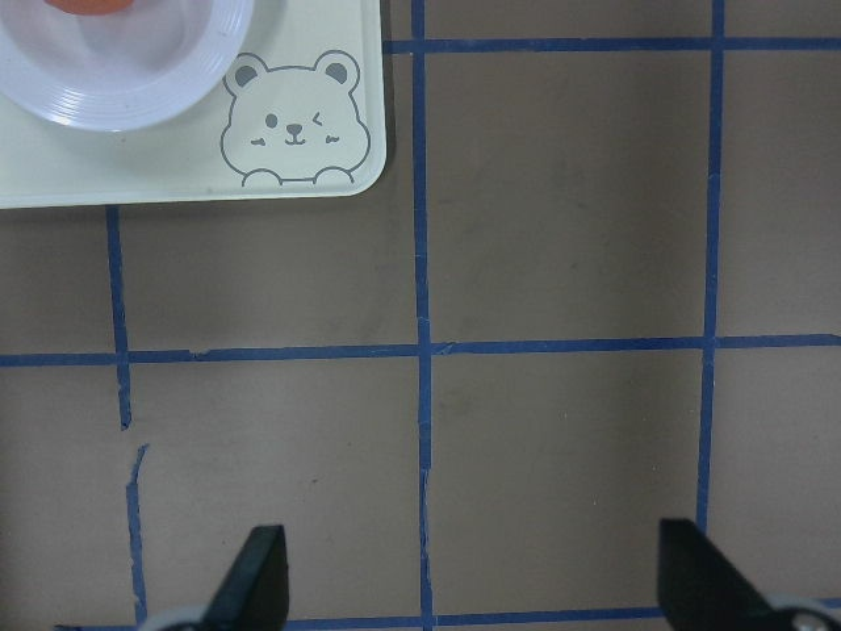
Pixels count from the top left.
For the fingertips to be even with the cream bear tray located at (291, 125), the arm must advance 338 mm.
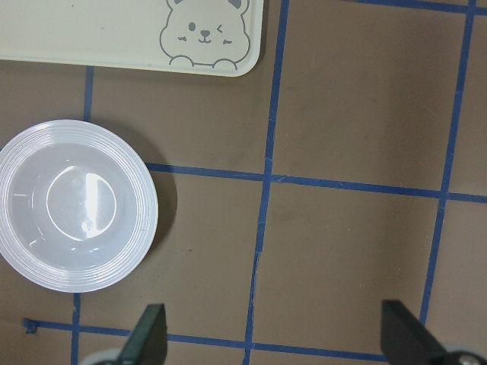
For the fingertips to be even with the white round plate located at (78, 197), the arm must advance 316 mm.
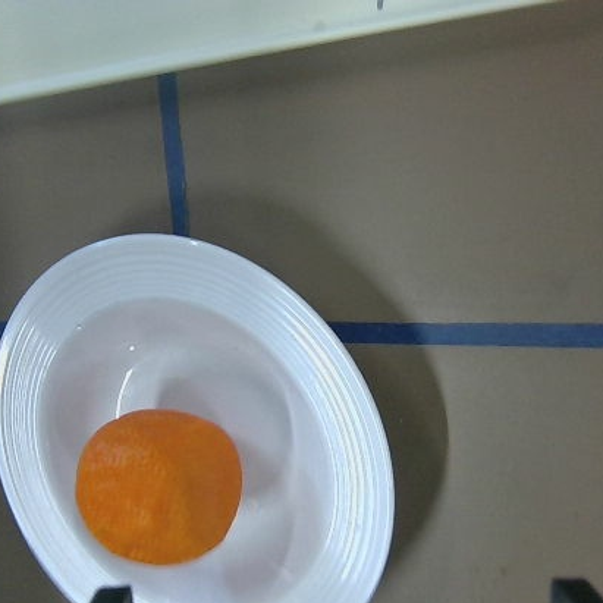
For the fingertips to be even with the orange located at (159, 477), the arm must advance 136 mm.
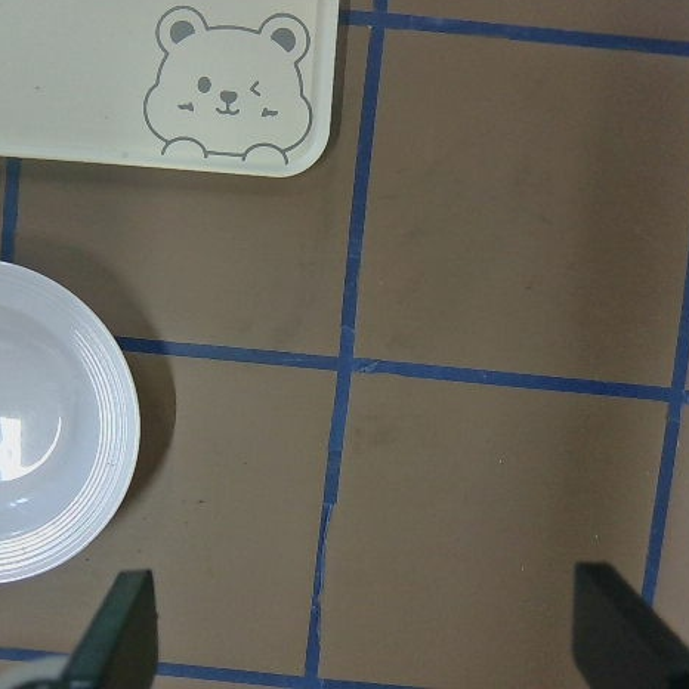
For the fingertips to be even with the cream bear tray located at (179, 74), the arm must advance 339 mm.
